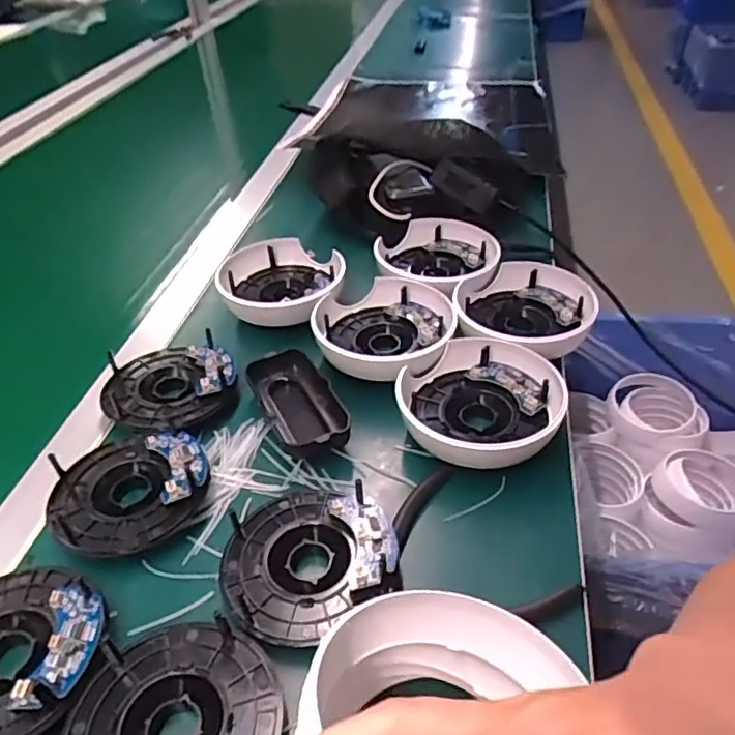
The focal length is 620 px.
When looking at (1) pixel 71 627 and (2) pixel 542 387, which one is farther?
(2) pixel 542 387

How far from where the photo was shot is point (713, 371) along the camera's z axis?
885 mm

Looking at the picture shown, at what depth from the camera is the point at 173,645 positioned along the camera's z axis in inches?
12.81

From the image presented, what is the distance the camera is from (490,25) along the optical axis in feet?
5.56

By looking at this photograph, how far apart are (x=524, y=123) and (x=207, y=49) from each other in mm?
1041

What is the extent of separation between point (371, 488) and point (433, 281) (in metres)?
0.21

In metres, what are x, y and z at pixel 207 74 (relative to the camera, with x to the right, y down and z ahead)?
(-0.428, -0.785, 1.690)

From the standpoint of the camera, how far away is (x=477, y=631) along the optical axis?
287 mm

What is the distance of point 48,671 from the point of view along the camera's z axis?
0.31 meters

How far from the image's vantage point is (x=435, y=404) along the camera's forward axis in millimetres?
464

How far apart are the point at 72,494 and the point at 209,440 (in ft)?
0.32

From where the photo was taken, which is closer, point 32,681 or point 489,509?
point 32,681

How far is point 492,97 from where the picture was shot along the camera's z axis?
3.784 ft

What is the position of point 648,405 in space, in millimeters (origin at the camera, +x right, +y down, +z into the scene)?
(422, 57, 919)

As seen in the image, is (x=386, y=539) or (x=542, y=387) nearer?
(x=386, y=539)

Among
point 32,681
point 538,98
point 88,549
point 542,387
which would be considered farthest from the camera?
point 538,98

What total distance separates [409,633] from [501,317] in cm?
33.1

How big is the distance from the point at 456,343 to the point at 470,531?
147 millimetres

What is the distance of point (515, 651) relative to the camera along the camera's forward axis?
0.28m

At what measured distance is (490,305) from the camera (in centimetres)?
55.9

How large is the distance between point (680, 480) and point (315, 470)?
1.819ft

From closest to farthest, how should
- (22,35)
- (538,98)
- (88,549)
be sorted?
(88,549), (538,98), (22,35)

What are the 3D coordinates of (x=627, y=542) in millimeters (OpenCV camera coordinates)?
(300, 202, 700)
